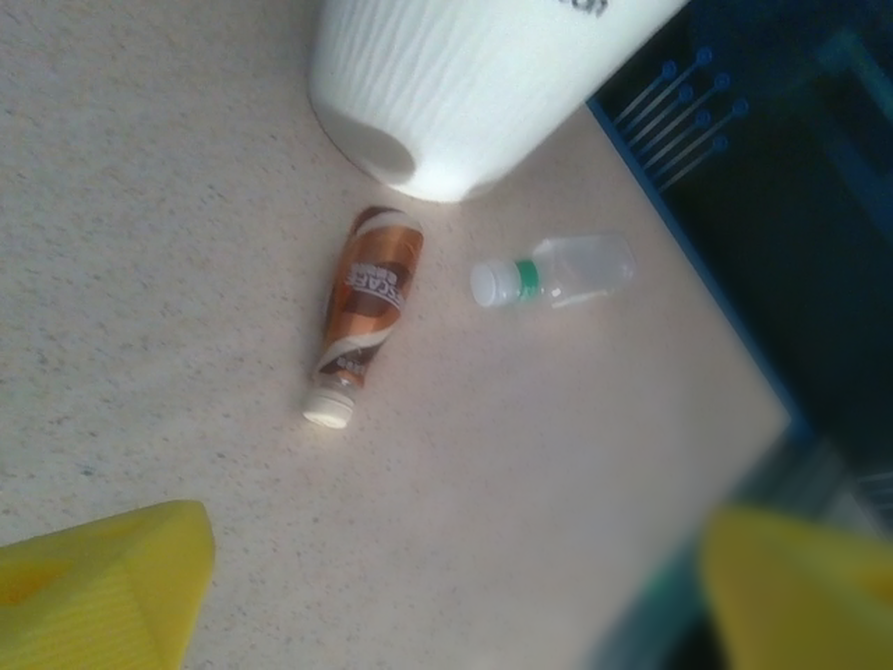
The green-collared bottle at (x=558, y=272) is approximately 6 cm in width.
